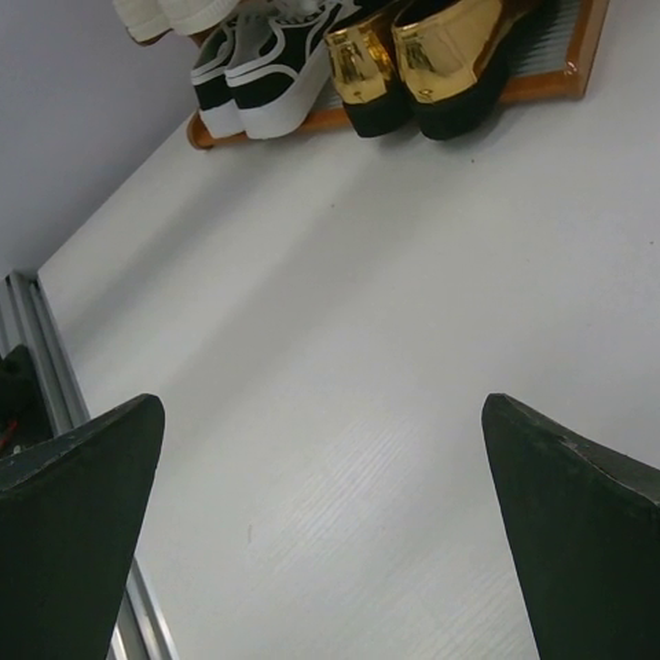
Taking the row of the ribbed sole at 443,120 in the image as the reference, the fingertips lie below it.
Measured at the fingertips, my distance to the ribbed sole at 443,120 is 38.9cm.
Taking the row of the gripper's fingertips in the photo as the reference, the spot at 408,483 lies below it.
